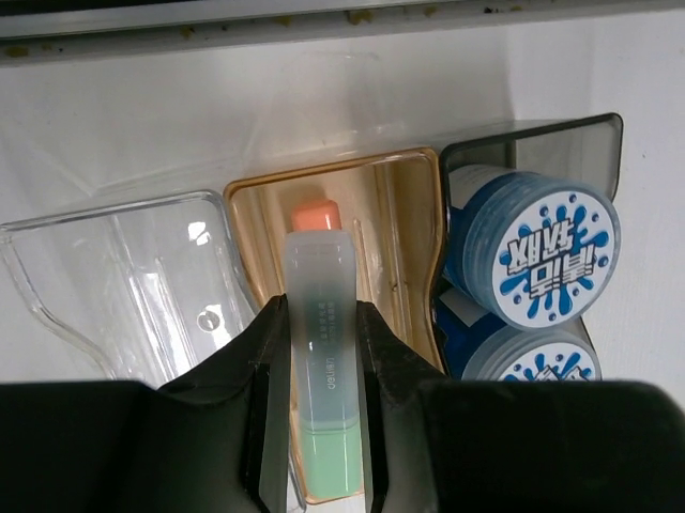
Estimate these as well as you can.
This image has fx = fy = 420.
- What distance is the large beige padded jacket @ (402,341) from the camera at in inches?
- No large beige padded jacket in this image
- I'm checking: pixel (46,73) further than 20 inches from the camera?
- Nope
